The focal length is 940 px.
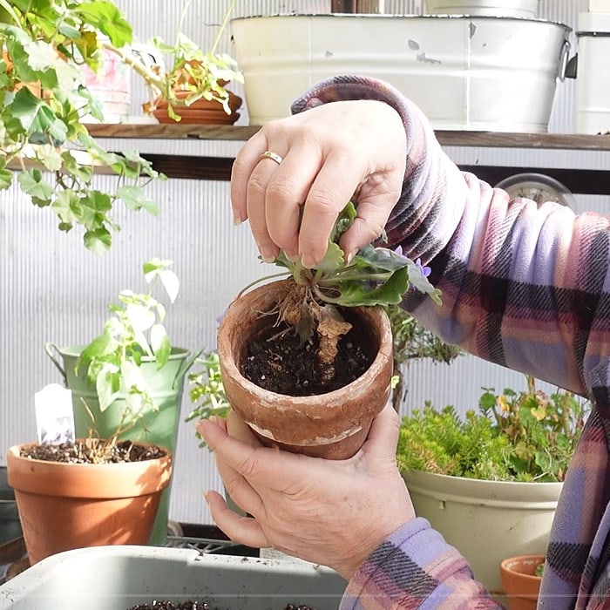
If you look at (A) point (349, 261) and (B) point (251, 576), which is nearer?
(A) point (349, 261)

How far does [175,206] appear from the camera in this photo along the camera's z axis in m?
1.53

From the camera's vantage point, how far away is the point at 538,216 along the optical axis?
78cm

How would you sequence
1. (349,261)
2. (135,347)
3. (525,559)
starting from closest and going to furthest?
(349,261) < (525,559) < (135,347)

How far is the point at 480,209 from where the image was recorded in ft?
2.54

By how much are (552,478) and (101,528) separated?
23.6 inches

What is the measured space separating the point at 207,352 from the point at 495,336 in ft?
2.72

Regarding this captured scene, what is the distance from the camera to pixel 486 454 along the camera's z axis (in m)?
1.23

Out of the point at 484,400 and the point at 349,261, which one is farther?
the point at 484,400

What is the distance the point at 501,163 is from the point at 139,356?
24.4 inches

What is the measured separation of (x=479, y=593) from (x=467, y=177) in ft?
1.16

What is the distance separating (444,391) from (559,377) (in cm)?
76

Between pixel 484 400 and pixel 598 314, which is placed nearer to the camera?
pixel 598 314

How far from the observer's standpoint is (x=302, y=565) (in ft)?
3.75

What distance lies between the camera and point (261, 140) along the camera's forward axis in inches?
23.2

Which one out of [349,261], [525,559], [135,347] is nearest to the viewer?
[349,261]

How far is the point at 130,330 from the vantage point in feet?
4.39

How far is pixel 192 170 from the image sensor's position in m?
1.50

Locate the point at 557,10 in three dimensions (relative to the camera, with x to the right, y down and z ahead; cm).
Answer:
(37, -44, 139)

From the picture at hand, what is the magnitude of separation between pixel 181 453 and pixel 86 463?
350mm

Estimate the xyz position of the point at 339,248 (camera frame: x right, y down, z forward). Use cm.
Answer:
(2, -4, 59)

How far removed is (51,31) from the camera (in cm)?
93

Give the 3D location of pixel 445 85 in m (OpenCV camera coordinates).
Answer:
(0.18, -0.28, 1.21)
